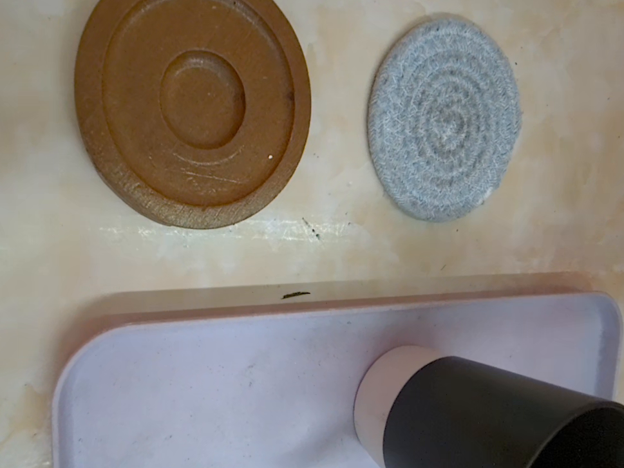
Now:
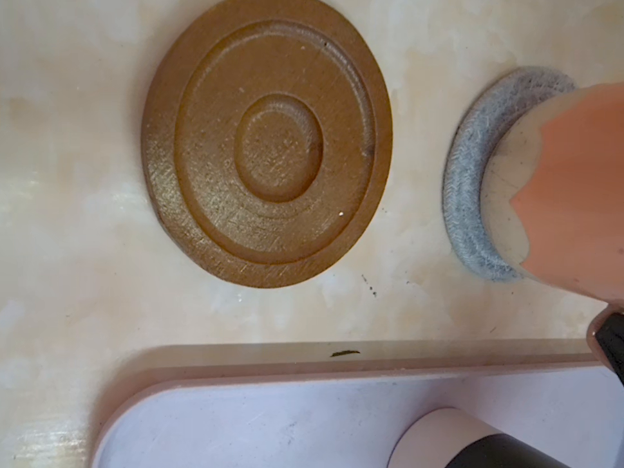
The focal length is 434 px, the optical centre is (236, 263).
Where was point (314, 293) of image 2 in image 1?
[258, 238]
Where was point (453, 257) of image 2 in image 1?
[385, 196]
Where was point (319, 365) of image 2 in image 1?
[270, 307]
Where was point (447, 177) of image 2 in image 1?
[372, 120]
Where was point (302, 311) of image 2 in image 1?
[247, 255]
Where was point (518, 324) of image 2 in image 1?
[468, 261]
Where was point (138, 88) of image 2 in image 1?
[67, 55]
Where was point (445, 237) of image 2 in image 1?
[380, 179]
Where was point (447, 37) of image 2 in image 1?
out of view
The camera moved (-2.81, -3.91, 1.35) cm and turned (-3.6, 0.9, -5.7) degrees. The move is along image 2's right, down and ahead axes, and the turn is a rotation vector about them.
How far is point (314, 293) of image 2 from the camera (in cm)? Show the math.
Same point in image 1: (258, 238)
Lens distortion: small
Without the rotation = (258, 238) rotated by (3.6, -0.9, 5.7) degrees = (255, 213)
Parallax in y = 213 - 293 = -80 px
Pixels from centre = 213 - 263 = -50 px
Depth = (focal length * move down - pixels from centre * move ahead) / parallax = (434 * (-3.91) - (-50) * 1.35) / (-80) = (-1696.94 - (-67.5)) / (-80) = -1629.44 / (-80) = 20.4 cm
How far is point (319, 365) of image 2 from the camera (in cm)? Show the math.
Same point in image 1: (270, 307)
Lens distortion: small
Without the rotation = (270, 307) rotated by (3.6, -0.9, 5.7) degrees = (260, 282)
Parallax in y = 282 - 365 = -83 px
Pixels from centre = 282 - 263 = 19 px
Depth = (focal length * move down - pixels from centre * move ahead) / parallax = (434 * (-3.91) - 19 * 1.35) / (-83) = (-1696.94 - 25.65) / (-83) = -1722.59 / (-83) = 20.8 cm
